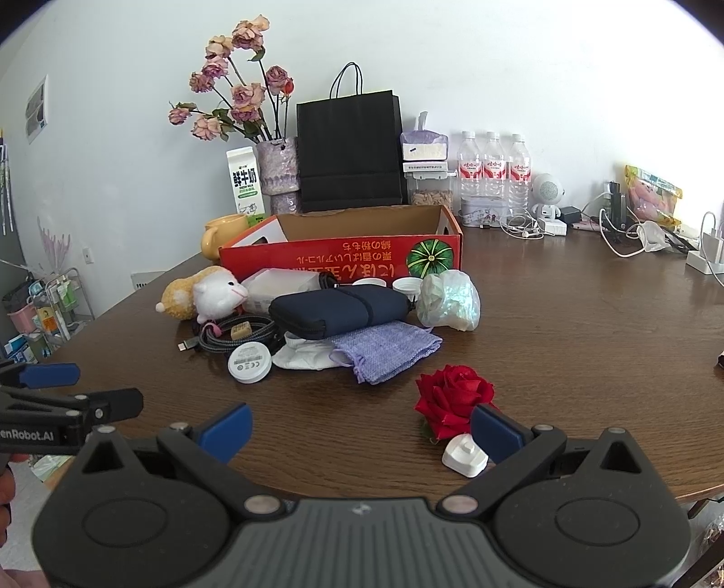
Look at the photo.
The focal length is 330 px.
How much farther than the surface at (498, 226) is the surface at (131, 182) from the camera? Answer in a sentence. The difference in camera distance, the surface at (131, 182) minus the surface at (498, 226), is 331 millimeters.
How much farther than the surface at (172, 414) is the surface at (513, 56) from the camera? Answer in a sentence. The difference in camera distance, the surface at (513, 56) minus the surface at (172, 414), is 319 millimeters.
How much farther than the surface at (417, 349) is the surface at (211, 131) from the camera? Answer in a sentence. The difference in camera distance, the surface at (211, 131) minus the surface at (417, 349), is 374 millimeters.
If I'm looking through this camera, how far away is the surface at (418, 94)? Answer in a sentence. From the viewpoint of this photo, the surface at (418, 94) is 692 millimeters away.
